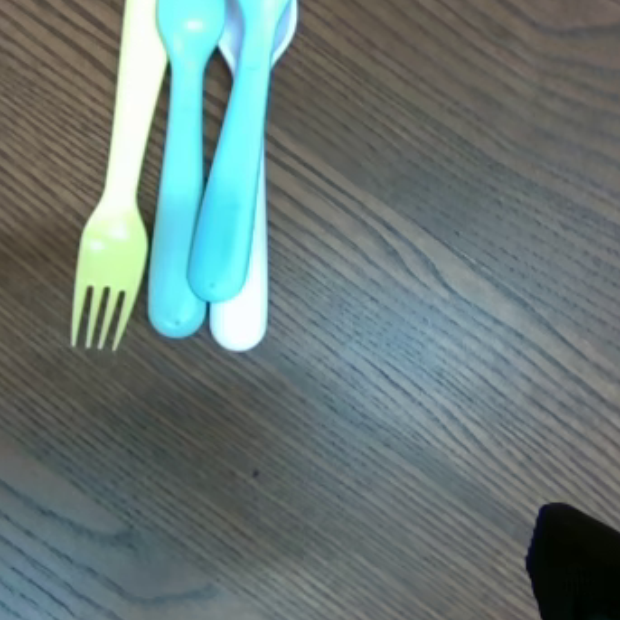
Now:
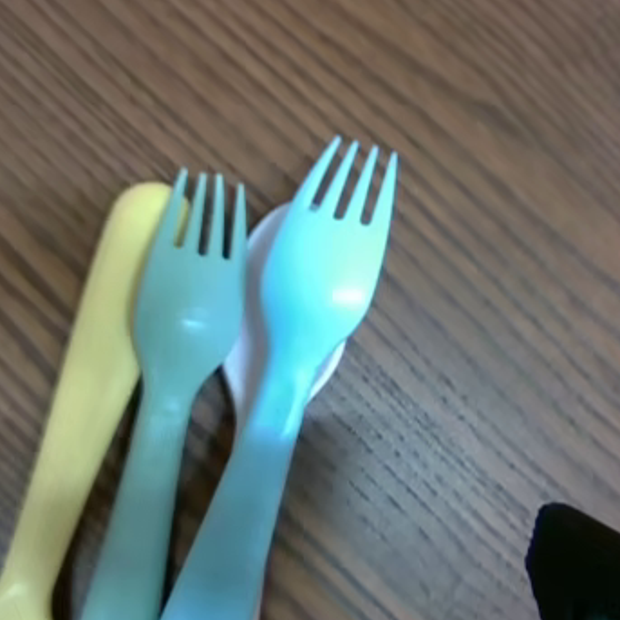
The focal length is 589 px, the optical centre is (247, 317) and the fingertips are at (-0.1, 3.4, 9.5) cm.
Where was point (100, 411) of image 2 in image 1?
[146, 91]
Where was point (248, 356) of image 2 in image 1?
[234, 38]
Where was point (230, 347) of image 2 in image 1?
[221, 31]
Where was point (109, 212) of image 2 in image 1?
out of view
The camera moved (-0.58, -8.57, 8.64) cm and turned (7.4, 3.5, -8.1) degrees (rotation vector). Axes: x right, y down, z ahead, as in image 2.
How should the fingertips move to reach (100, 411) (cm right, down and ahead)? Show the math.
In image 1: (146, 91)
Lens distortion: small
With the camera's turn undone = (146, 91) rotated by (-7.4, -3.5, 8.1) degrees = (140, 159)
Shift in y = 159 - 411 = -252 px
Pixels from centre = 159 - 317 = -158 px
Depth = (focal length * move down - pixels from centre * move ahead) / shift = (589 * (-8.57) - (-158) * 8.64) / (-252) = (-5047.73 - (-1365.12)) / (-252) = -3682.61 / (-252) = 14.6 cm
Right of the camera = (x - centre x) * depth / focal length = (100 - 247) * 14.6 / 589 = -3.6 cm
Down from the camera = (y - centre y) * depth / focal length = (411 - 317) * 14.6 / 589 = 2.3 cm
From the fingertips = (right, down, depth) - fingertips = (-3.6, 2.3, 14.6) - (-0.1, 3.4, 9.5) = (-3.5, -1.1, 5.1) cm
Between the fingers? no
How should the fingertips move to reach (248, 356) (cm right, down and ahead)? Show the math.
In image 1: (234, 38)
Lens distortion: small
With the camera's turn undone = (234, 38) rotated by (-7.4, -3.5, 8.1) degrees = (232, 124)
Shift in y = 124 - 356 = -232 px
Pixels from centre = 124 - 317 = -193 px
Depth = (focal length * move down - pixels from centre * move ahead) / shift = (589 * (-8.57) - (-193) * 8.64) / (-232) = (-5047.73 - (-1667.52)) / (-232) = -3380.21 / (-232) = 14.6 cm
Right of the camera = (x - centre x) * depth / focal length = (248 - 247) * 14.6 / 589 = 0.0 cm
Down from the camera = (y - centre y) * depth / focal length = (356 - 317) * 14.6 / 589 = 1.0 cm
From the fingertips = (right, down, depth) - fingertips = (0.0, 1.0, 14.6) - (-0.1, 3.4, 9.5) = (0.1, -2.4, 5.1) cm
Between the fingers? no
